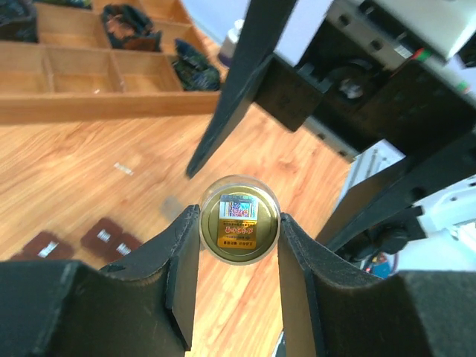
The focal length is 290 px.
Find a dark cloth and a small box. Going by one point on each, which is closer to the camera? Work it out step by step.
Dark cloth: pixel (129, 29), depth ≈ 42.6 cm
Small box: pixel (103, 236), depth ≈ 31.1 cm
Comparison: 31.1 < 42.6
Closer to the camera: small box
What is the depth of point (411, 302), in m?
0.033
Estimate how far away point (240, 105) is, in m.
0.171
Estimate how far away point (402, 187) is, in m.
0.153
